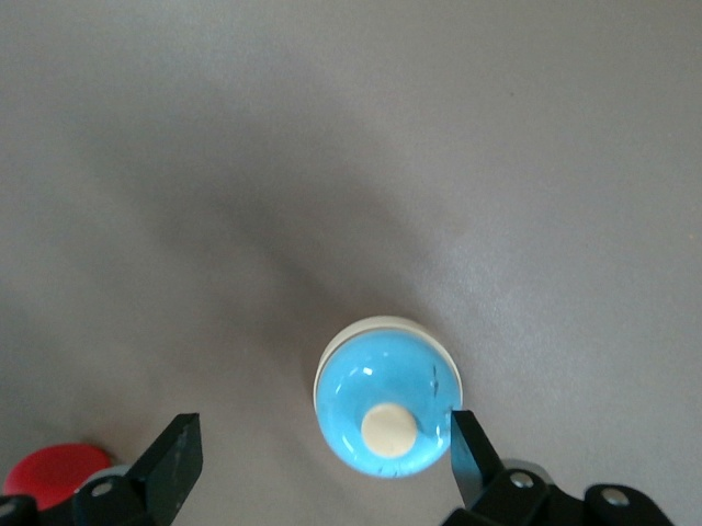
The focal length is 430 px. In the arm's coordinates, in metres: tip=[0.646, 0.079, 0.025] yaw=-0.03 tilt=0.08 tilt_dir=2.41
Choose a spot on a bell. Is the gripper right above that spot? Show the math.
Bell: at (387, 396)
Spot straight below the gripper: (325, 419)
Gap right in the image ≈ 0.024 m
Gap up in the image ≈ 0.013 m
Image right, in the arm's axes = (cos(yaw), sin(yaw)) = (cos(-0.03), sin(-0.03)) = (1.000, -0.030)
Image up, in the arm's axes = (-sin(yaw), cos(yaw)) = (0.030, 1.000)
Move = gap right × image right + gap up × image up = 0.024 × (1.000, -0.030) + 0.013 × (0.030, 1.000) = (0.024, 0.012) m
Target = tip + move = (0.646, 0.079) + (0.024, 0.012) = (0.670, 0.091) m
Distance to move = √(0.024² + 0.012²) = 0.027 m
Lined up (within 0.02 m)? 0.027 ≥ 0.02, so no
